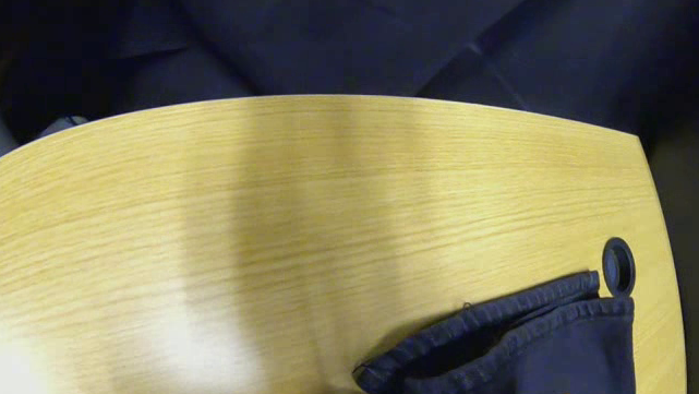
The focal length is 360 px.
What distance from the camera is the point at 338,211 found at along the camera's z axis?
17.2 cm

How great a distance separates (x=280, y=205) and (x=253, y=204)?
0.043ft

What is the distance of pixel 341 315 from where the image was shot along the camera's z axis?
0.503 ft

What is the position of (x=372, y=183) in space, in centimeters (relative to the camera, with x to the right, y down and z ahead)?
(1.2, -0.8, 18.1)

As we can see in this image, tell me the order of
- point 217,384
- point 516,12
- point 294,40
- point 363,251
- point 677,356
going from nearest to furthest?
point 217,384 → point 363,251 → point 677,356 → point 516,12 → point 294,40

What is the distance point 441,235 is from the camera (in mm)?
181

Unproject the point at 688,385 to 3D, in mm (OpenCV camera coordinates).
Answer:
(374, 238, 197)

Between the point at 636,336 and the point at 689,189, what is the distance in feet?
0.608

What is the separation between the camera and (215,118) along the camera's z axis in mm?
170

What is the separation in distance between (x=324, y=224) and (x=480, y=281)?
9.3 cm

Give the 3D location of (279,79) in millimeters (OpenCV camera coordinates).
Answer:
(-151, -257, 641)

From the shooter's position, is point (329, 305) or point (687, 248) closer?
point (329, 305)

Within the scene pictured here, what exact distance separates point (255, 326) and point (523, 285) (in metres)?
0.155

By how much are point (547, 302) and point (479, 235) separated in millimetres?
63

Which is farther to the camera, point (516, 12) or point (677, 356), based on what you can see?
point (516, 12)

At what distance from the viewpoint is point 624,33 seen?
274mm

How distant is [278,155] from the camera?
0.173 m

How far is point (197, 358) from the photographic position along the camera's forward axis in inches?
5.14

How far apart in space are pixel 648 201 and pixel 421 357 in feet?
0.999

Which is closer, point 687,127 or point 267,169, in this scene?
point 267,169

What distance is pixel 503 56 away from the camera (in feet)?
1.441

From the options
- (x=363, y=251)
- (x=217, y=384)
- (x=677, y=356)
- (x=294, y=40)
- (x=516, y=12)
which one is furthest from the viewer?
(x=294, y=40)

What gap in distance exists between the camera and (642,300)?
0.215m
